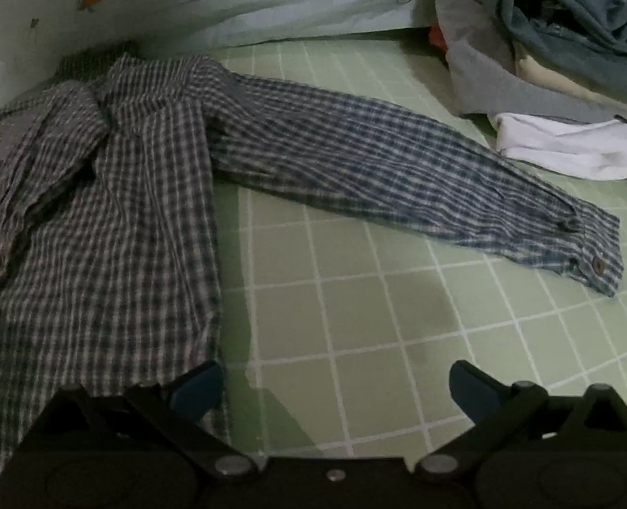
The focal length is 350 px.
Q: hey which is further back, the point at (457, 183) or the point at (420, 399)
A: point at (457, 183)
Q: Out of the point at (531, 352) and the point at (306, 205), which is closer in?
A: point at (531, 352)
Q: Would the point at (312, 443) be more than 40 cm from the camera in this shot?
A: no
Q: What's the depth of the point at (152, 351) in this frame? Report lengths in cm. Round it. Leave out the unit.
A: 17
Q: What's the distance between the point at (306, 205) and the point at (274, 109)? Report lengths in cm. Round it. Leave out the unit.
A: 14
Q: Looking at this photo, what's the depth of the point at (274, 109)? Report lengths in cm. Round it. Leave out the unit.
A: 32
Q: What distance separates the point at (152, 351) from the point at (312, 443)? Report lengths in cm. Round it. Leave out the unit.
A: 10
Q: How much distance lies between the point at (531, 352) and the point at (457, 183), point to point? Report lengths in cm. Round it. Leave out the unit.
A: 14
